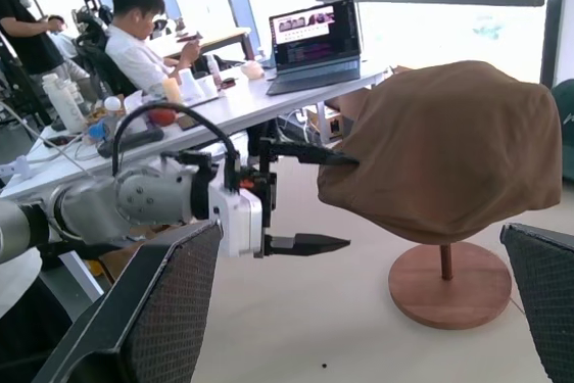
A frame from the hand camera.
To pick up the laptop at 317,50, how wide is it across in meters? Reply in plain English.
It measures about 0.30 m.
